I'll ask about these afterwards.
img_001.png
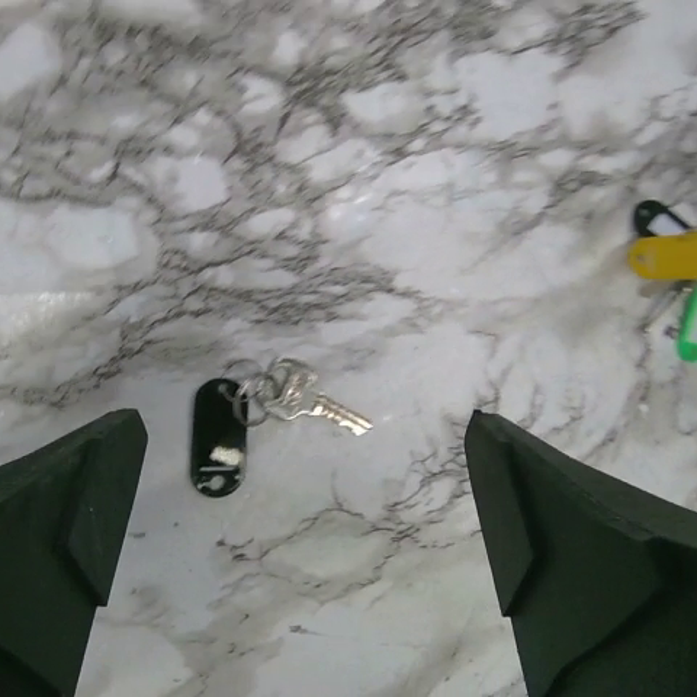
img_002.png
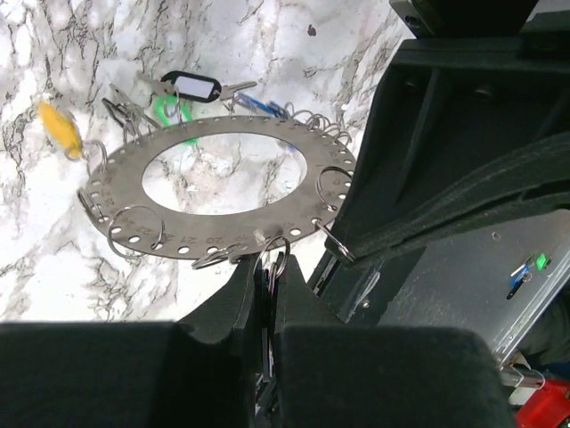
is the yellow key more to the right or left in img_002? Left.
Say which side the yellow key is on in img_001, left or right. Right.
